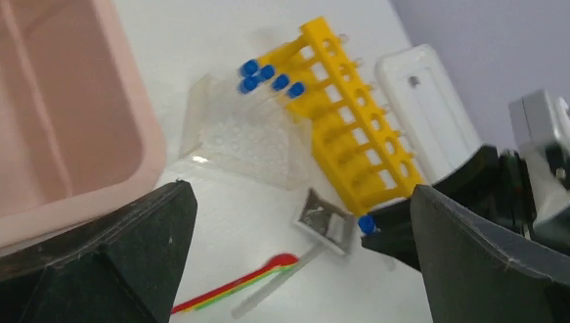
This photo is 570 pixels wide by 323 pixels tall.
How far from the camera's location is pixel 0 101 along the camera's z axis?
1.043ft

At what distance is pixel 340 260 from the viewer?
1.600ft

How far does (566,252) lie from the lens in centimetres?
27.1

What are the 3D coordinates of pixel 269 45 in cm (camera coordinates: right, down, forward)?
(-1.9, -14.4, 52.4)

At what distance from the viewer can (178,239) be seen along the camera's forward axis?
0.449 feet

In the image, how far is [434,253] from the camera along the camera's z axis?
4.62 inches

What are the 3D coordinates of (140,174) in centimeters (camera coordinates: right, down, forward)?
(-7.1, 0.6, 21.5)

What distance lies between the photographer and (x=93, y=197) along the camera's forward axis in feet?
0.655

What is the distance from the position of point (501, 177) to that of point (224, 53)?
0.317 m

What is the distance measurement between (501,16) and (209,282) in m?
0.663

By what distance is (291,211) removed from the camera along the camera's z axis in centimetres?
46.5

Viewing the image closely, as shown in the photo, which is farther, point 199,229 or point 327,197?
point 327,197

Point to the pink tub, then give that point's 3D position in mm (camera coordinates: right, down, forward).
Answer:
[119, 101], at (-87, -32, 229)

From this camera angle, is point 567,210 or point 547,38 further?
point 547,38

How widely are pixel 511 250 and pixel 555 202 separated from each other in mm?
198

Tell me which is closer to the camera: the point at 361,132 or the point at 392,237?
the point at 392,237

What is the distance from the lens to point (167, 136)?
1.305ft

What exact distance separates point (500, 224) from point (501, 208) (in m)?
0.011
